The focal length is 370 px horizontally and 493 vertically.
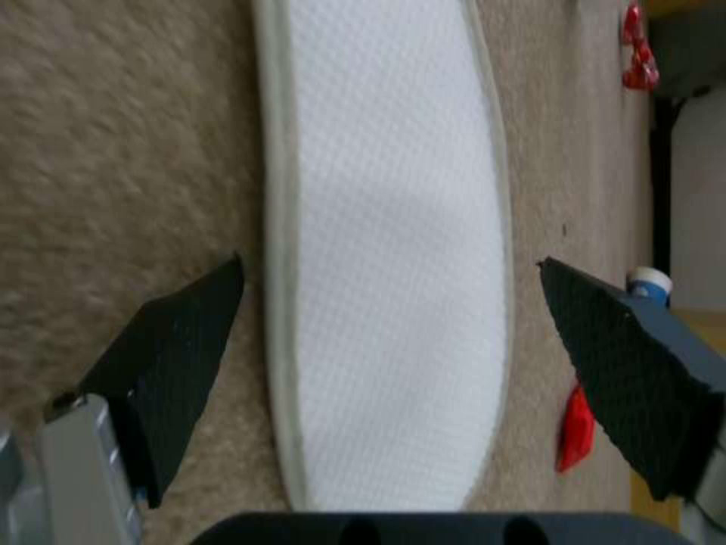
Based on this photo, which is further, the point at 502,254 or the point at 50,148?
the point at 502,254

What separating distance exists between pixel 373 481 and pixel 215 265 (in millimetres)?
95

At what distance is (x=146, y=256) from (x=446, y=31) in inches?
6.42

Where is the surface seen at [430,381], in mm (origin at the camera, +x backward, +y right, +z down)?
(-183, 34, 42)

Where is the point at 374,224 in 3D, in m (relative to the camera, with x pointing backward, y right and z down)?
(-0.149, 0.005, -0.014)

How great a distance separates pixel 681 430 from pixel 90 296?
129mm

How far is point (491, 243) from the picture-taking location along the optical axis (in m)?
0.232

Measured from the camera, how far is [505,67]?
246 mm

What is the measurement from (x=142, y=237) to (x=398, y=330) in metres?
0.104

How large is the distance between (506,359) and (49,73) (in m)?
0.256

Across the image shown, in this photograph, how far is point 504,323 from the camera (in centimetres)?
24.9

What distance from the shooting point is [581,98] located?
394mm

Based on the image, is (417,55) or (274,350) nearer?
(274,350)

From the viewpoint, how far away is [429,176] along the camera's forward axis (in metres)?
0.177

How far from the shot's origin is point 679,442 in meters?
0.072

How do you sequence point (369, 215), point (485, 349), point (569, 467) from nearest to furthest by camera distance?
point (369, 215) < point (485, 349) < point (569, 467)

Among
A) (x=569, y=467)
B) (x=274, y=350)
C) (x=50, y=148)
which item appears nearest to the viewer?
(x=50, y=148)

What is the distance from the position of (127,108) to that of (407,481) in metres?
0.156

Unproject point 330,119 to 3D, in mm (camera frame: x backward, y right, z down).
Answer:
(-131, -12, -41)

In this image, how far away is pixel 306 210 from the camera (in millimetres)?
124

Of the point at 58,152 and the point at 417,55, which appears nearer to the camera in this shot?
the point at 58,152

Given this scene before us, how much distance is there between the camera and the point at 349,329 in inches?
5.55

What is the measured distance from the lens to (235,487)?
0.363ft
